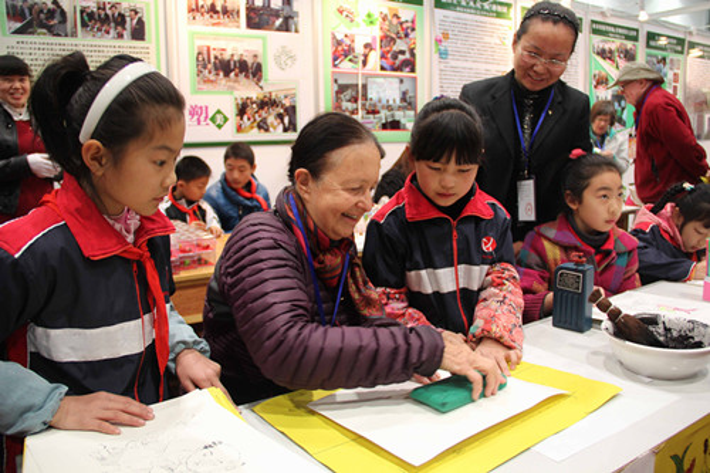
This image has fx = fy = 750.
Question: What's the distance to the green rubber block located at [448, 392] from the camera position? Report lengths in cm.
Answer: roughly 123.2 centimeters

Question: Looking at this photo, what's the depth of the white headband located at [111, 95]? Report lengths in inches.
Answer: roughly 47.2 inches

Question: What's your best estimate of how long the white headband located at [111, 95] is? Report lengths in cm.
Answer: roughly 16.2 centimeters

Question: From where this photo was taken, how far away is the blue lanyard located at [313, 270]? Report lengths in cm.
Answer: roughly 137.5 centimeters

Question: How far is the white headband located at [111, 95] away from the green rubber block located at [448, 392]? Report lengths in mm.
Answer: roughly 725 millimeters

